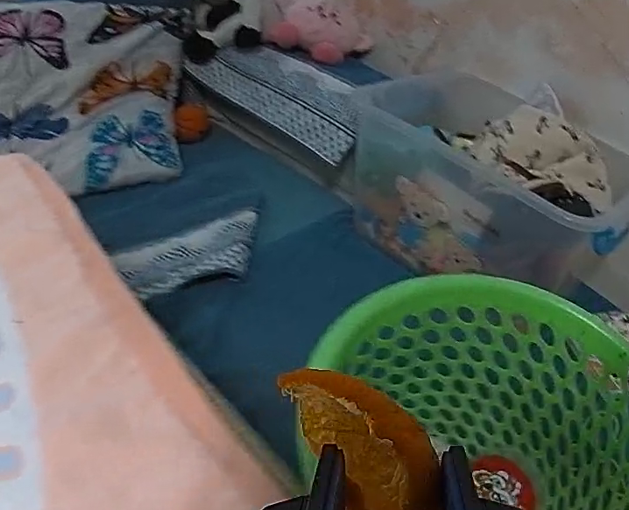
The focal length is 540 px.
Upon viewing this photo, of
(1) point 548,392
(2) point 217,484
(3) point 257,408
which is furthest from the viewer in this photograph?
(3) point 257,408

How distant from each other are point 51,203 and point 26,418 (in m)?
0.22

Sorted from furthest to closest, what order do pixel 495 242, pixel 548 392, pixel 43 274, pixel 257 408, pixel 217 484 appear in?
pixel 495 242 → pixel 257 408 → pixel 548 392 → pixel 43 274 → pixel 217 484

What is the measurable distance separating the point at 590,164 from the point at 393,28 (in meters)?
0.55

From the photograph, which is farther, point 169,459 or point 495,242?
point 495,242

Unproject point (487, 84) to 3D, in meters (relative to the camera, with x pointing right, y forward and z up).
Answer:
(0.312, 0.940, 0.327)

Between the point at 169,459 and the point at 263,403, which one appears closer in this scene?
the point at 169,459

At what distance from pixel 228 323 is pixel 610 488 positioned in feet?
1.76

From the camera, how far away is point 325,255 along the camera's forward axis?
34.73 inches

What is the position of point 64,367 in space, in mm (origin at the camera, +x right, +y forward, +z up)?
(-150, 291, -62)

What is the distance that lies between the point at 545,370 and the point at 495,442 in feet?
0.32

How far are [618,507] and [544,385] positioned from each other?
4.68 inches

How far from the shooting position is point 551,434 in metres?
0.40

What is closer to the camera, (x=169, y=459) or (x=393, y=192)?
(x=169, y=459)

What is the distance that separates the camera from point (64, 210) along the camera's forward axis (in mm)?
415

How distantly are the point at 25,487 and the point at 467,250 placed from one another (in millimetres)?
657

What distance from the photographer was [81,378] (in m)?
0.29

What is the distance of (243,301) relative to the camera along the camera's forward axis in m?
0.78

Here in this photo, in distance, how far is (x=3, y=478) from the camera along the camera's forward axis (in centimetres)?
23.0

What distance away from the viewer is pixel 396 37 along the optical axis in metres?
1.07

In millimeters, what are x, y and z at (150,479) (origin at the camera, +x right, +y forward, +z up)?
(-84, 240, -107)

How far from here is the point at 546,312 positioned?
0.38 meters

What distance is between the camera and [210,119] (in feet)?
3.99
